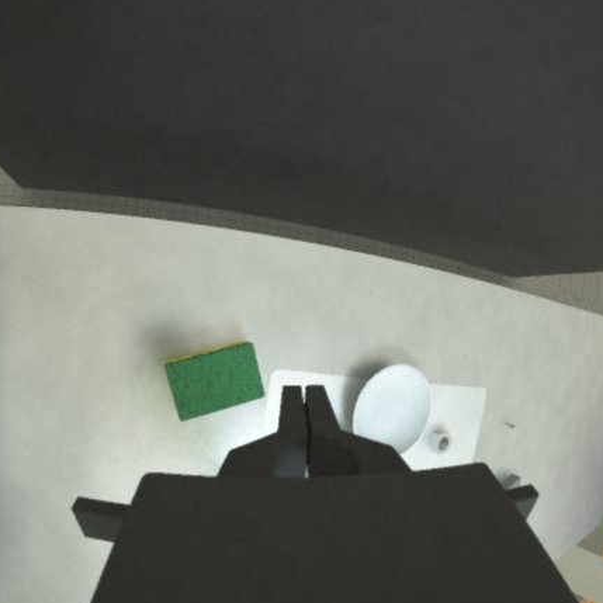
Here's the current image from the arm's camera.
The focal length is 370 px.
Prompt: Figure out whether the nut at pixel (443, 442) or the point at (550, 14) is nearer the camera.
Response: It's the point at (550, 14).

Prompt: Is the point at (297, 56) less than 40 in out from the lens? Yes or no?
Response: Yes

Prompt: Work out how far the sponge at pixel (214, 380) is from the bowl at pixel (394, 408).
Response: The distance is about 9.6 in.

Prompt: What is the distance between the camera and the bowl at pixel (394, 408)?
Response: Close to 18.0 in.

